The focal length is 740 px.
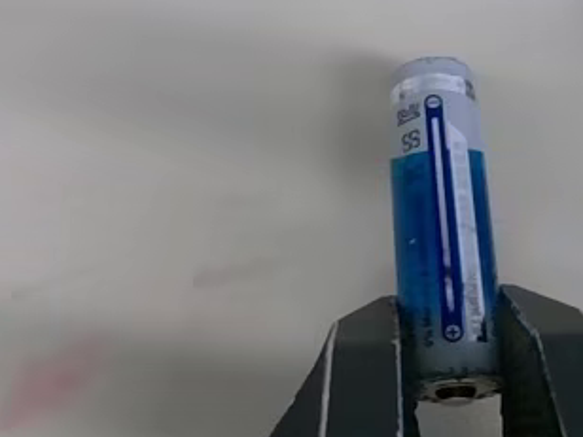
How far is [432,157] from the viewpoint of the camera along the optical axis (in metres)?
0.102

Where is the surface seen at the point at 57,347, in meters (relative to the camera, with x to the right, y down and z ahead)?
(-0.036, 0.020, 0.119)

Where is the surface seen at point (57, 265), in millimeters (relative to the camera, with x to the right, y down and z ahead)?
(-37, 8, 125)

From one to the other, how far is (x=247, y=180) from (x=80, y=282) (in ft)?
0.102

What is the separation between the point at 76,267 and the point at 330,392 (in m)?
0.066

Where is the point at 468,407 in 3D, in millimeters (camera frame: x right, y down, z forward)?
(24, 26, 98)

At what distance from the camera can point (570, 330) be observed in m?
0.075

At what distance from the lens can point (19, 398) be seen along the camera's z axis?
0.381ft

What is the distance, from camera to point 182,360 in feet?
0.372

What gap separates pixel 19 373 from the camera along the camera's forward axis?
0.118m

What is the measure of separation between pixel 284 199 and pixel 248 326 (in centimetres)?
2.1

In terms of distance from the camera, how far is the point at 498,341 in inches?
3.53

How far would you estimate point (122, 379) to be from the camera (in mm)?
115

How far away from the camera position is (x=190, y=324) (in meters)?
0.116

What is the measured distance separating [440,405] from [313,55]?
2.57 inches

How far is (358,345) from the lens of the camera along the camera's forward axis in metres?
0.078

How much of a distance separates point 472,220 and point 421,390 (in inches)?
0.93
